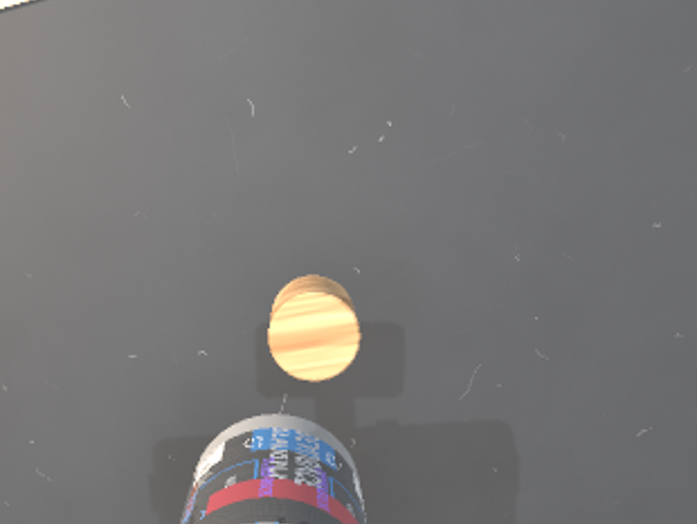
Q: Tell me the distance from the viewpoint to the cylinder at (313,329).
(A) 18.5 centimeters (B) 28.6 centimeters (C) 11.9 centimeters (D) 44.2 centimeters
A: (B) 28.6 centimeters
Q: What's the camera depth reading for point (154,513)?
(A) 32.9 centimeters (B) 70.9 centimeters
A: (A) 32.9 centimeters
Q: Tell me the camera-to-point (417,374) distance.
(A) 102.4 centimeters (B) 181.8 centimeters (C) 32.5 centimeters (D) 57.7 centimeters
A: (C) 32.5 centimeters
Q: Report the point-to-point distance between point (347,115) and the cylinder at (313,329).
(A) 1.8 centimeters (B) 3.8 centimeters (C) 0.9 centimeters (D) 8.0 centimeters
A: (D) 8.0 centimeters
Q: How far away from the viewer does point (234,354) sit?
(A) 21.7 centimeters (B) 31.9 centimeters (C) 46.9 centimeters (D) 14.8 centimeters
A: (B) 31.9 centimeters
